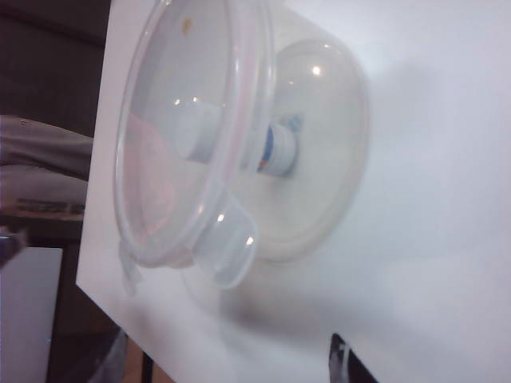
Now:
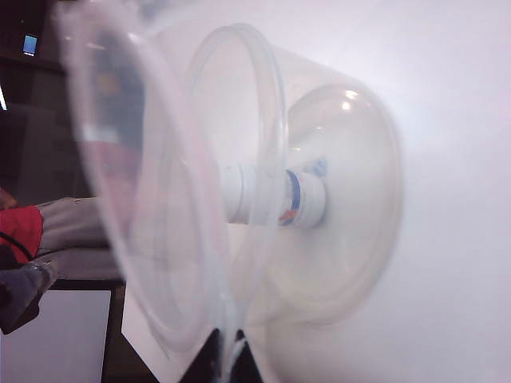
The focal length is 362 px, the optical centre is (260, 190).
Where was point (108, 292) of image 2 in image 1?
[59, 251]
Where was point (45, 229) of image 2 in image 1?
out of view
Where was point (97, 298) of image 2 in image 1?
[48, 258]
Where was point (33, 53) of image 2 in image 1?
out of view
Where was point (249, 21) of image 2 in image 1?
out of view
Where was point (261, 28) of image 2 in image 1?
out of view
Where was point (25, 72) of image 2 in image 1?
out of view
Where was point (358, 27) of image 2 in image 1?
out of view
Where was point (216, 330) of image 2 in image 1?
on the gripper
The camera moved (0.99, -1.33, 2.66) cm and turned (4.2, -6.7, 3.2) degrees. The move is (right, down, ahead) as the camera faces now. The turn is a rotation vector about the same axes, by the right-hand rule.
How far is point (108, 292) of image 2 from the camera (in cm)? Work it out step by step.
In image 1: (59, 251)
Lens distortion: small
Without the rotation = (59, 251) rotated by (-4.2, 6.7, -3.2) degrees = (113, 284)
Disparity in y = 284 - 292 = -8 px, too small to triangulate
Depth ≈ 132.7 cm
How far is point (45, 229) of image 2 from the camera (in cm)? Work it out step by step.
In image 1: out of view, so can't triangulate
Depth ≈ 139.4 cm
